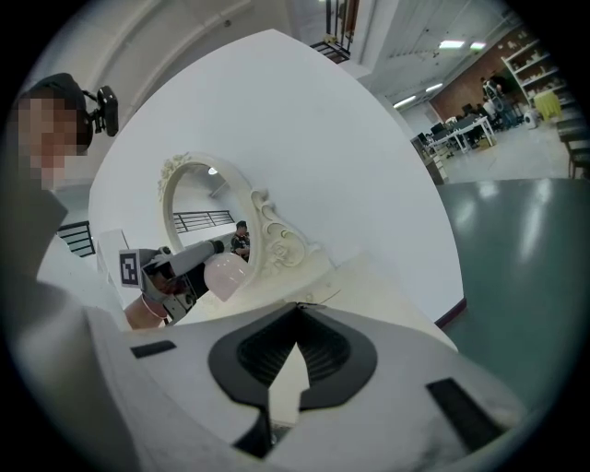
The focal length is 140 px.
The surface at (259, 181) is at a depth of 48 centimeters.
In this image, the depth of the surface at (265, 139) is roughly 45 centimeters.
From the viewpoint of this photo, the surface at (292, 287) is 41 centimeters away.
The image puts the surface at (324, 290) at a depth of 37 centimeters.
The range offset of the surface at (342, 286) beyond the surface at (206, 272) is 19 centimeters.
